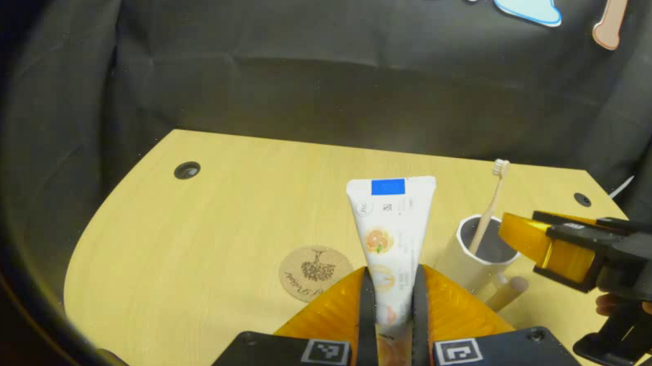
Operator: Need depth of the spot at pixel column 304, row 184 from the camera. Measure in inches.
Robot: about 19.5 inches
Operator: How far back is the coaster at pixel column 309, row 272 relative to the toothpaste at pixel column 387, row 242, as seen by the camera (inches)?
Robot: about 8.8 inches
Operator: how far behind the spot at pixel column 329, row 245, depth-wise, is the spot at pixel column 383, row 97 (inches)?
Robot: about 6.9 inches
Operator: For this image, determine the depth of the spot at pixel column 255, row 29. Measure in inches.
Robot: about 19.7 inches
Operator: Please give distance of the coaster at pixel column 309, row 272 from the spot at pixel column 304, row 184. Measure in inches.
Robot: about 8.3 inches
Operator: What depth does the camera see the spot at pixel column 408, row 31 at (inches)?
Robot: about 17.7 inches
